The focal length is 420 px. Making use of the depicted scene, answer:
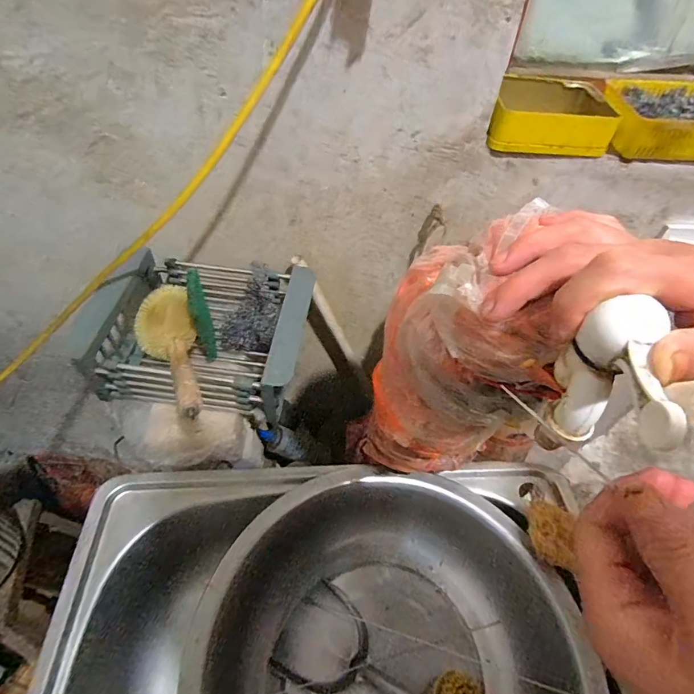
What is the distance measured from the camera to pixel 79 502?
3.229ft

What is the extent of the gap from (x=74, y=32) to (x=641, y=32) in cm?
67.8

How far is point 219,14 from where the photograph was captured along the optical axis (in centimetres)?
41.2

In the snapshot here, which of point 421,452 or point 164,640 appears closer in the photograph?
point 421,452

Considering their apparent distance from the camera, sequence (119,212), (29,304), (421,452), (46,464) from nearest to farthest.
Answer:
(421,452)
(119,212)
(29,304)
(46,464)

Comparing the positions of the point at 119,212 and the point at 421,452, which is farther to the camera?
the point at 119,212

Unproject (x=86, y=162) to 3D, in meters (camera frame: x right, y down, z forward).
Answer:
(-0.318, -0.225, 0.513)

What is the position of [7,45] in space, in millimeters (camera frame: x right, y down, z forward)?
(-346, -308, 429)

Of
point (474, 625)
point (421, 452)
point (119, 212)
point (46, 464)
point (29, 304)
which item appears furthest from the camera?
point (46, 464)

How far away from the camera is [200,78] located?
1.481 ft

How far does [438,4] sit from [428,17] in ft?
0.04

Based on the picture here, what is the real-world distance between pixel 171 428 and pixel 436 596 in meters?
0.37

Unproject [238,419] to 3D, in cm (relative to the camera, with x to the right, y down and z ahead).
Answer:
(-13.4, 8.9, 51.9)

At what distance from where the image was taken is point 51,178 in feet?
1.72

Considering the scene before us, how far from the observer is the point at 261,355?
576mm

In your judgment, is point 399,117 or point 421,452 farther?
point 399,117

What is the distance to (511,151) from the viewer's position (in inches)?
20.09

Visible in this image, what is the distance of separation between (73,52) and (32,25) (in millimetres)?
38

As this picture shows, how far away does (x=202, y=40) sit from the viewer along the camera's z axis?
0.43 m

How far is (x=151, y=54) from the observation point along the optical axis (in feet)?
1.43

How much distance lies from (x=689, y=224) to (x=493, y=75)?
36.3 cm

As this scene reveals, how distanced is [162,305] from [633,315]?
0.52m

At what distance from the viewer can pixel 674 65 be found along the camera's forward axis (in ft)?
1.86
